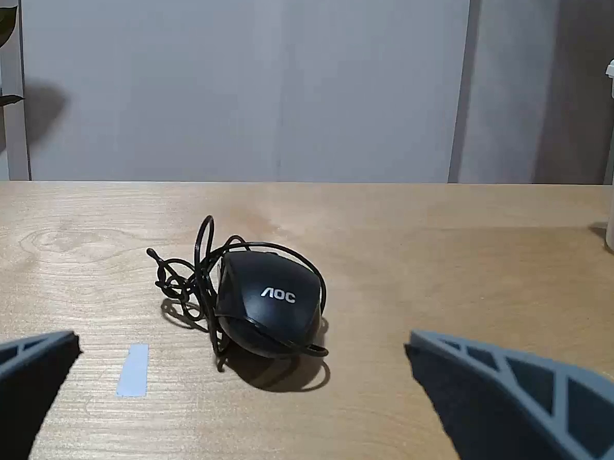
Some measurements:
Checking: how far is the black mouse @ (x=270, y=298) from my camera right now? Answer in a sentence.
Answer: The black mouse @ (x=270, y=298) is at a depth of 24.3cm.
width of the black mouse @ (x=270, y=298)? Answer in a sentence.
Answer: The real-world width of the black mouse @ (x=270, y=298) is close to 5.3cm.
